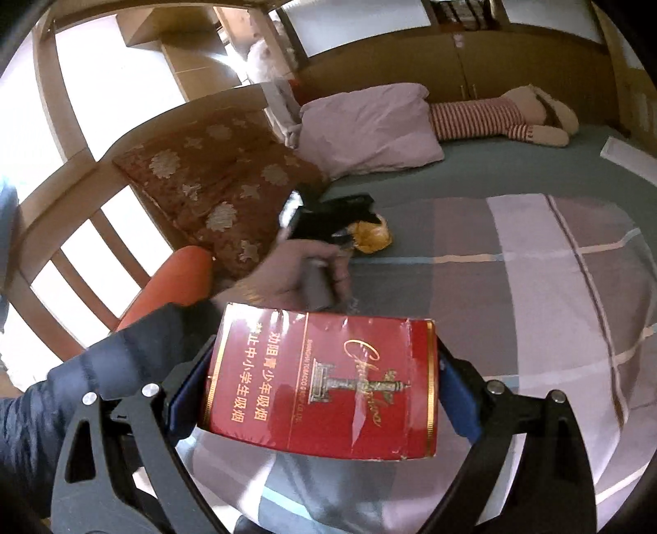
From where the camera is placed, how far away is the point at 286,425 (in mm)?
75

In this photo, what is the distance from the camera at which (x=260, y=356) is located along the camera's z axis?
0.090 m

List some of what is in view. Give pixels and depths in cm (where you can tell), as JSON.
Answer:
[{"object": "dark blue sleeve", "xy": [103, 370]}, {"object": "crumpled yellow wrapper", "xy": [375, 236], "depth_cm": 43.4}, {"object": "headboard", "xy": [82, 193]}, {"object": "checked lilac-and-grey quilt", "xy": [554, 288]}, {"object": "red cigarette pack", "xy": [320, 386], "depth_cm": 8.3}, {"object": "brown floral cushion", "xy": [214, 181], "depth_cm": 52.0}]

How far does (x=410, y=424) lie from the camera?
0.241 ft

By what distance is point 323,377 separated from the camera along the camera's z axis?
0.085 metres

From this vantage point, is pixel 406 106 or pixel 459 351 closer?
pixel 459 351

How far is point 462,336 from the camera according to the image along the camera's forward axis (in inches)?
10.81

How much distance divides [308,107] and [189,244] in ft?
2.290

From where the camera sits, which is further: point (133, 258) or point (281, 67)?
point (281, 67)

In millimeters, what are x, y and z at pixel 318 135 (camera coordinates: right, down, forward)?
(-24, -451, 787)

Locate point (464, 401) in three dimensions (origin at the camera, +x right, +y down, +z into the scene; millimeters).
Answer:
(49, 48, 70)

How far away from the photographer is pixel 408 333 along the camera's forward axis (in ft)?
0.305

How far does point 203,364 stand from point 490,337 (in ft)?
1.009

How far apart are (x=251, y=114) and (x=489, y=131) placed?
85.1cm

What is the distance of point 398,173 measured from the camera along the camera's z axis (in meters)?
0.690

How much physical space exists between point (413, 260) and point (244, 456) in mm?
393

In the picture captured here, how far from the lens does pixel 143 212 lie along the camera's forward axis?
0.519 m

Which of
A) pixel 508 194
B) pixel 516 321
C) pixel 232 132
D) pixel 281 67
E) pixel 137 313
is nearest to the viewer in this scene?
pixel 516 321
